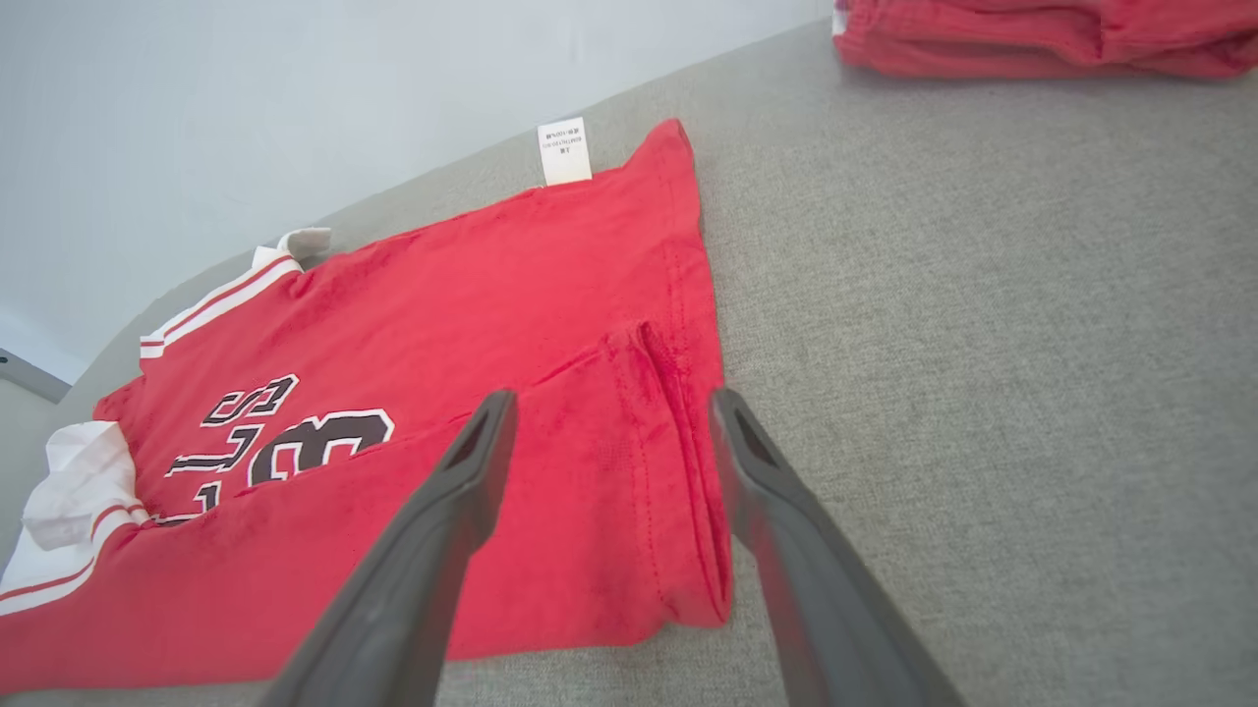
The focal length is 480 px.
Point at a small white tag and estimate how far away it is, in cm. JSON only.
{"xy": [561, 135], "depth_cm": 24.9}
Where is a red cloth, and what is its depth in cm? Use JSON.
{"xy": [910, 37], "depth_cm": 20.0}
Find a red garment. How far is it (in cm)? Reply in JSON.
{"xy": [539, 298], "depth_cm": 21.7}
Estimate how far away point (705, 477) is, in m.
0.141
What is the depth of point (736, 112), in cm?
26.5
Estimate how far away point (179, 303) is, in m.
0.416
